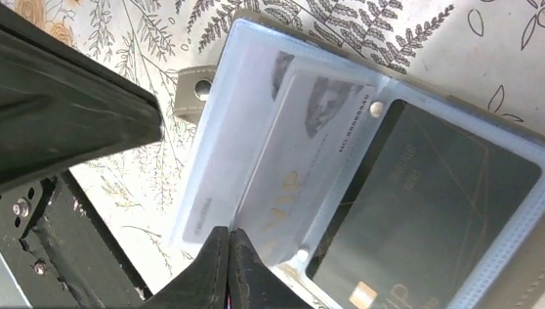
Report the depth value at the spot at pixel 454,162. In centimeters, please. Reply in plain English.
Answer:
The estimated depth of the spot at pixel 454,162 from the camera is 15.7 centimeters.
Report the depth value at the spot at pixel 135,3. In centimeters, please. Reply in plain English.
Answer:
The estimated depth of the spot at pixel 135,3 from the camera is 23.7 centimeters.
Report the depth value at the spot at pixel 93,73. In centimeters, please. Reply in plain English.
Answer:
The estimated depth of the spot at pixel 93,73 from the camera is 13.2 centimeters.
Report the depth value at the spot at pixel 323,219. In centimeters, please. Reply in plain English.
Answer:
The estimated depth of the spot at pixel 323,219 from the camera is 18.7 centimeters.
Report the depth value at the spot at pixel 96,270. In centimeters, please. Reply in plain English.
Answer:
The estimated depth of the spot at pixel 96,270 from the camera is 28.0 centimeters.
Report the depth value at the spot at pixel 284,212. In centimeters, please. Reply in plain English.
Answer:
The estimated depth of the spot at pixel 284,212 from the camera is 17.0 centimeters.
